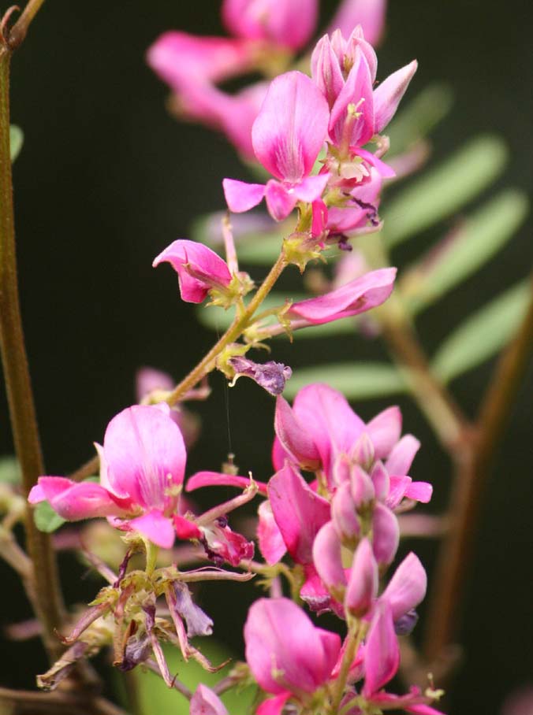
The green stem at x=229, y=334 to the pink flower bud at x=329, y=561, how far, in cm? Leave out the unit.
2.1
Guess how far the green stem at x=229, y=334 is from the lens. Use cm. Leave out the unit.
12.7
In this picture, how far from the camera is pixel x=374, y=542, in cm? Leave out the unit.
11.9
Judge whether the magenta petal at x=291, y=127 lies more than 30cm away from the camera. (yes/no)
no
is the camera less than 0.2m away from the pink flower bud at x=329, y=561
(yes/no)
yes
